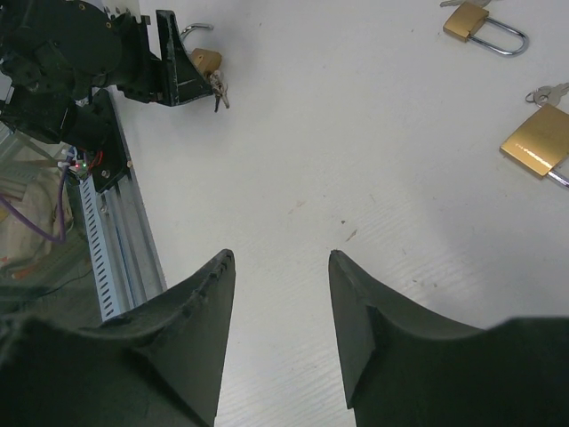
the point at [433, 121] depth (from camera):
32 cm
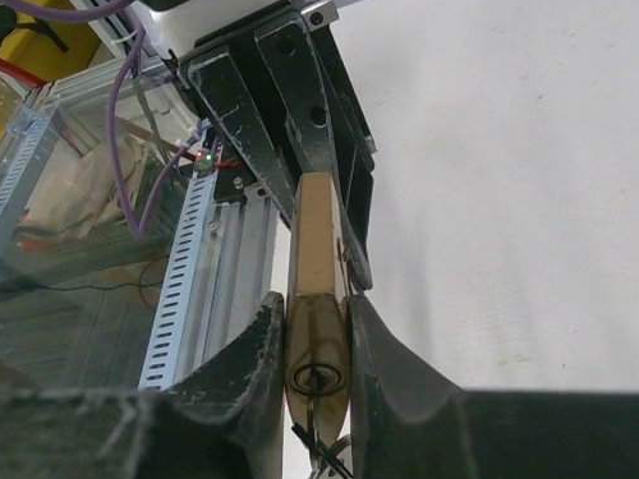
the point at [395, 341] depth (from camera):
10 cm
